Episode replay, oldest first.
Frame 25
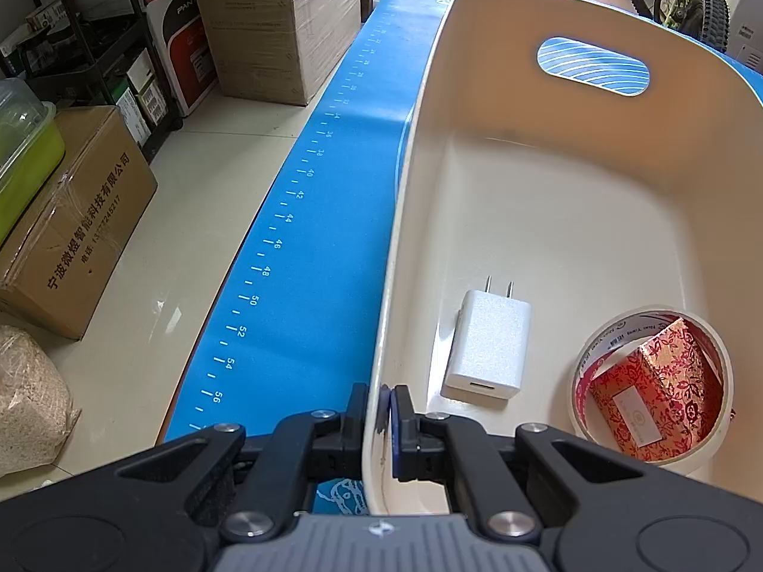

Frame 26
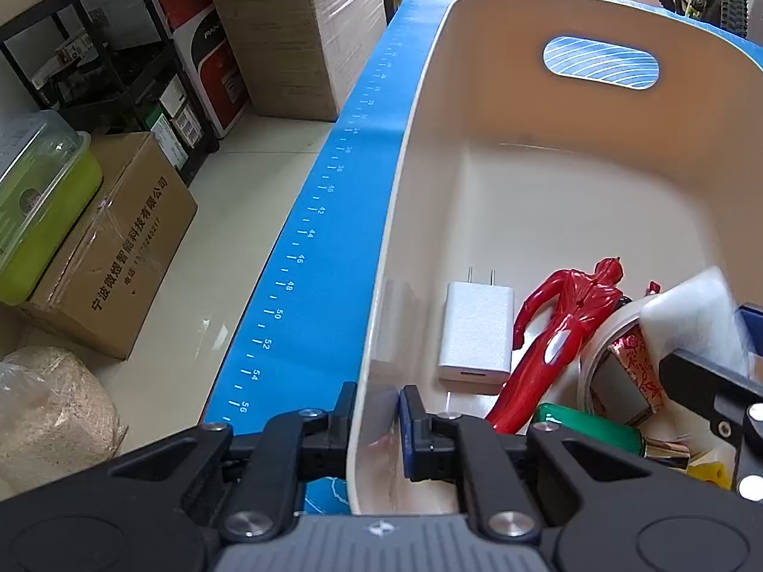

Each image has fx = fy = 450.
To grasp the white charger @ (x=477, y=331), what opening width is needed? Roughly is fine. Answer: 3 centimeters
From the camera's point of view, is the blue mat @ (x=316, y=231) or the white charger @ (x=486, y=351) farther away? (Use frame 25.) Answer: The farther one is the blue mat.
